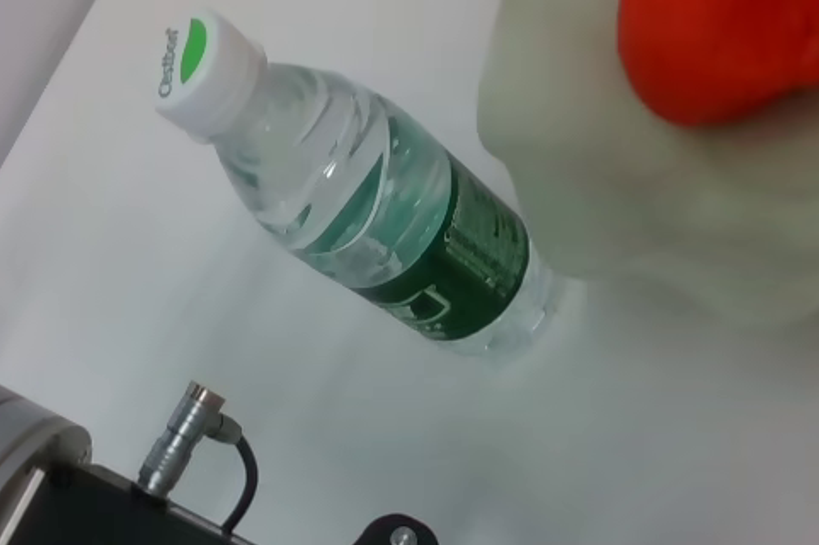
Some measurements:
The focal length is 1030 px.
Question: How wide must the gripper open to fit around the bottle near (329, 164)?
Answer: 5.6 centimeters, roughly.

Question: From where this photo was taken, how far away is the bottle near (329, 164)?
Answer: 31.4 centimeters from the camera.

